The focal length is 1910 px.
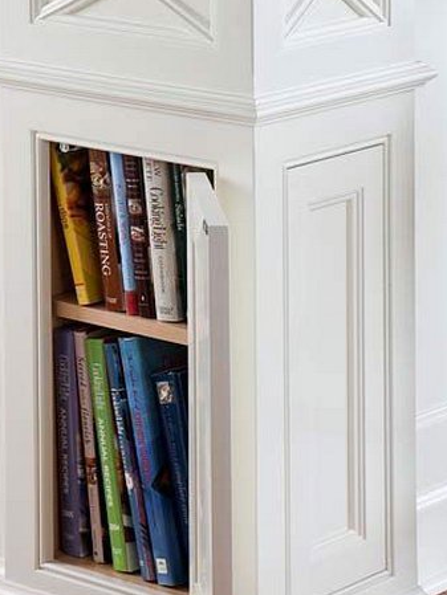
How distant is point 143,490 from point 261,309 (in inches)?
12.2

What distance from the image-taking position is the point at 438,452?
2.60 m

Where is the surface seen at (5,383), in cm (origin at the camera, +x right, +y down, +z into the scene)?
(-26, 10, 233)

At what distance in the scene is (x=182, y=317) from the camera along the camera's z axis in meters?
2.20

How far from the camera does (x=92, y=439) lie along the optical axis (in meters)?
2.29

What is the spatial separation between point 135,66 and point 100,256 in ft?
0.87

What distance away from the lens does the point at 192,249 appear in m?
2.00

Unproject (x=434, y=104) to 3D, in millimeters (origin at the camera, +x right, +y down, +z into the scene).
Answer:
(276, -254, 2507)

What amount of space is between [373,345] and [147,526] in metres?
0.34

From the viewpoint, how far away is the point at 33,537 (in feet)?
7.66

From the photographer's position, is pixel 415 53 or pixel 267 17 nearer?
pixel 267 17

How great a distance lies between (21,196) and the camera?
226 centimetres

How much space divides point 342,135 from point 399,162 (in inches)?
4.5

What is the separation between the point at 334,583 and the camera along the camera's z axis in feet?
7.31

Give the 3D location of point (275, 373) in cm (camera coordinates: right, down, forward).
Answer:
(6, 8, 210)

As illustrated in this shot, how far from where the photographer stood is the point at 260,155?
202cm

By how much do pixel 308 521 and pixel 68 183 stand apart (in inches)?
19.1

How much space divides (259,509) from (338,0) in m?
0.56

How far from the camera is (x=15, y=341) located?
2308 mm
